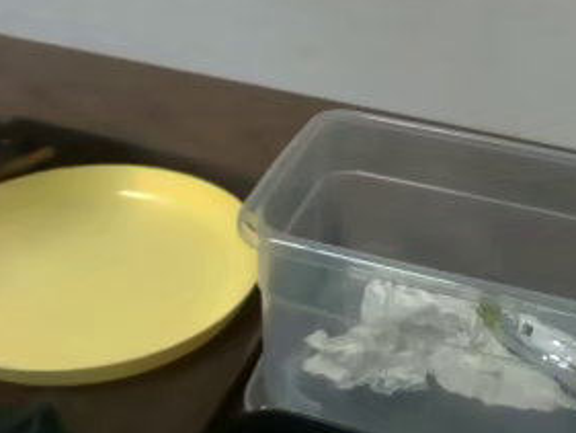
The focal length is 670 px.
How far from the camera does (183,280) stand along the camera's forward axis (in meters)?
0.382

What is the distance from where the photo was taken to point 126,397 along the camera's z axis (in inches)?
12.34

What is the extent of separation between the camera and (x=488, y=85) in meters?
0.570

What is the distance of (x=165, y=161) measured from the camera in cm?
49.5

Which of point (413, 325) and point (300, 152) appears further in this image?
point (300, 152)

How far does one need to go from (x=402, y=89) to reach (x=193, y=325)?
13.46 inches

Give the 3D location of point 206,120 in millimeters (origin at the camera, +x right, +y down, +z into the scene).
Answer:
(-67, -82, 579)

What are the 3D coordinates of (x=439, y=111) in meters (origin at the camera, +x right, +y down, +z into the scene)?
(0.140, -0.096, 0.598)

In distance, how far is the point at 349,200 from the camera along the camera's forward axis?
35.1 centimetres

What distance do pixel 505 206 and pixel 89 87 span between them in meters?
0.421

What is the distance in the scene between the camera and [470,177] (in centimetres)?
34.1

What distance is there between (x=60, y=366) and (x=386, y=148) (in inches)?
7.42

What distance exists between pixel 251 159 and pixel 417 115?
0.580ft

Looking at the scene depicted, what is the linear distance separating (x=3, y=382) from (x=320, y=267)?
0.533 feet

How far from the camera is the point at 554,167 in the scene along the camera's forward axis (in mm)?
325

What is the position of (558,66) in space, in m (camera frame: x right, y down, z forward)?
(0.231, -0.128, 0.540)

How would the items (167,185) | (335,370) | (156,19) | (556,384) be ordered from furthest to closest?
(156,19) → (167,185) → (335,370) → (556,384)

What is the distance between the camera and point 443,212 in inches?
13.94

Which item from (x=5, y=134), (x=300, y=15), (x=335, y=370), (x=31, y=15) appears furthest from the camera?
(x=31, y=15)

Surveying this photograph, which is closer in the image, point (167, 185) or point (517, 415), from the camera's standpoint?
point (517, 415)

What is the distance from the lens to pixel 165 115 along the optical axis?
583 millimetres

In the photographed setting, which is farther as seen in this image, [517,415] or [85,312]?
[85,312]

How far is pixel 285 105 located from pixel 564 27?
0.829 ft
